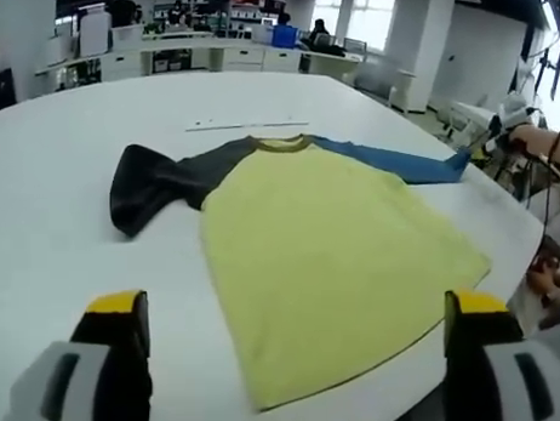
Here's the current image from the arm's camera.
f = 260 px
farthest of the point at 138,231 and the dark grey sleeve located at 155,181: the dark grey sleeve located at 155,181
the blue sleeve located at 398,158 z-depth: 515 millimeters
true distance the blue sleeve located at 398,158 to the dark grey sleeve located at 155,181: 480 millimeters
camera range to the point at 120,124: 504 millimeters
the point at 138,51 ↔ the thin pale strip located at 247,125 distance: 1910 millimeters
